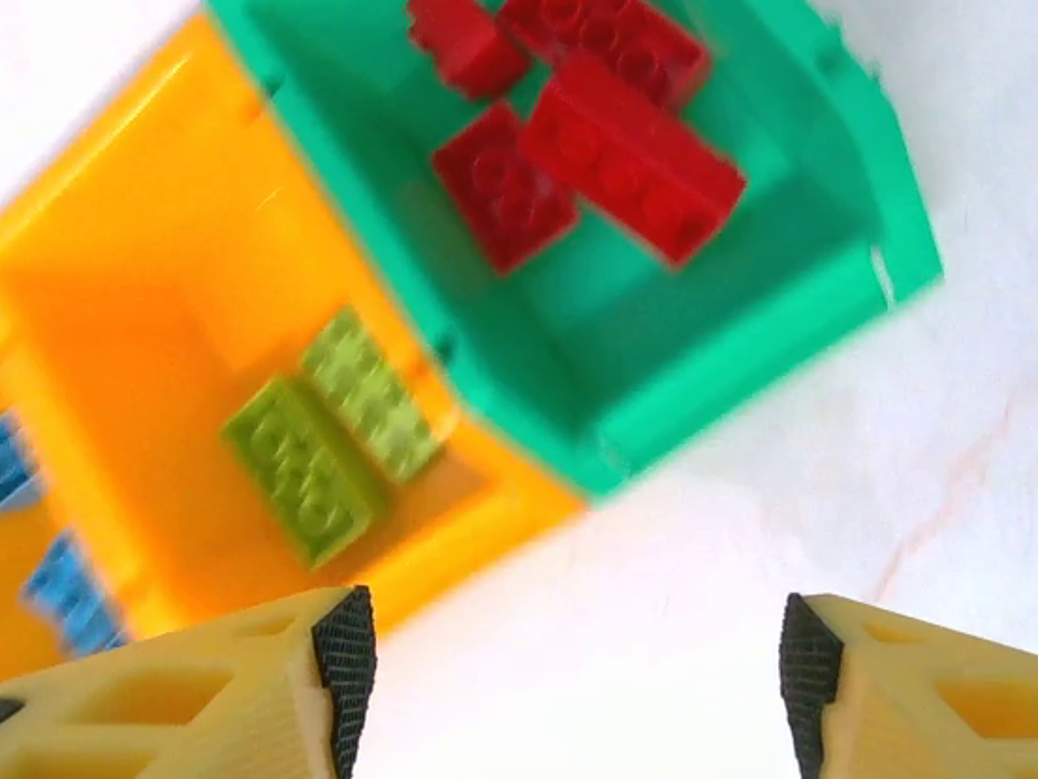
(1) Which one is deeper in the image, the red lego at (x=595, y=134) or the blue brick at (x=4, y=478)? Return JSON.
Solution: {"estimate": "blue brick"}
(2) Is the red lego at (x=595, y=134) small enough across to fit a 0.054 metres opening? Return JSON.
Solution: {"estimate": true}
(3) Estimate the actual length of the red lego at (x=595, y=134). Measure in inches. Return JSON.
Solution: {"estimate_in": 2.5}
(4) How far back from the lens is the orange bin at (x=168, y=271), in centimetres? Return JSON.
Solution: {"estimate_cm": 28.9}
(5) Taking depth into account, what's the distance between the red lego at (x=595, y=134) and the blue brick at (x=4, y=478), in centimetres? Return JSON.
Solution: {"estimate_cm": 28.4}
